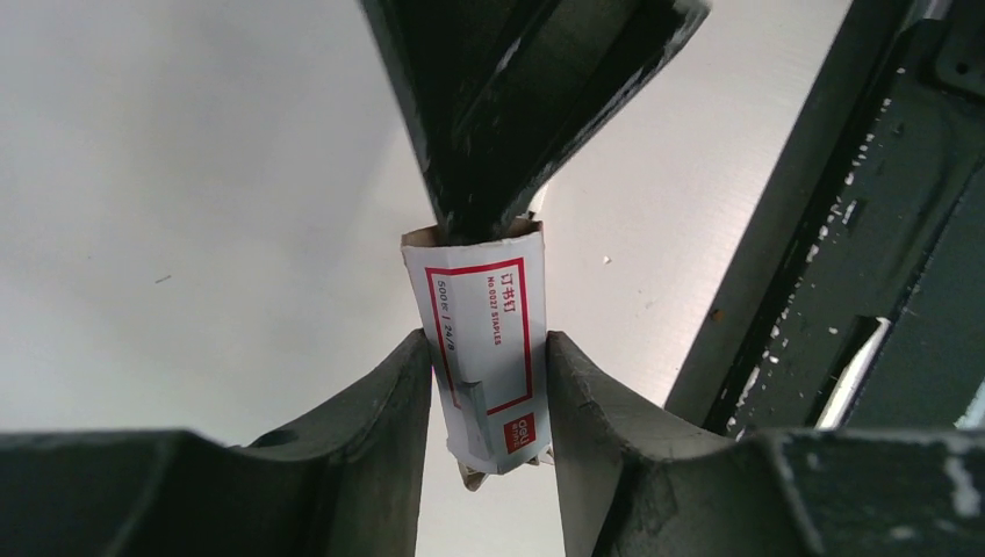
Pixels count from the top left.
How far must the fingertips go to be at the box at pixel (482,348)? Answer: About 0.8 in
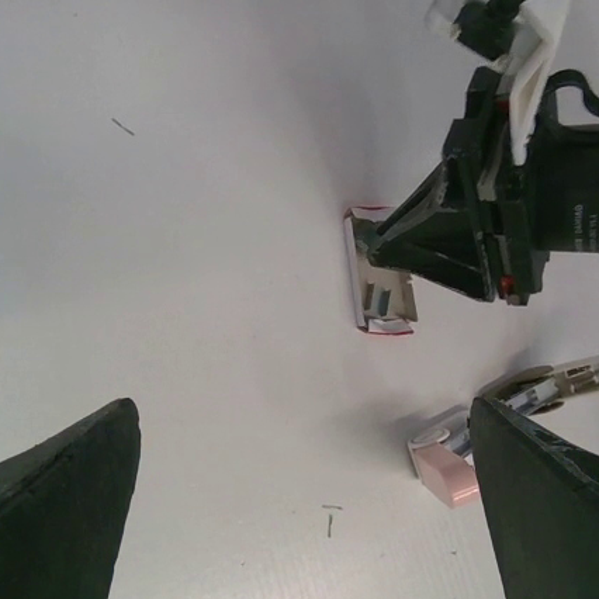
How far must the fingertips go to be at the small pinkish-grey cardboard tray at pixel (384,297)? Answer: About 9.1 in
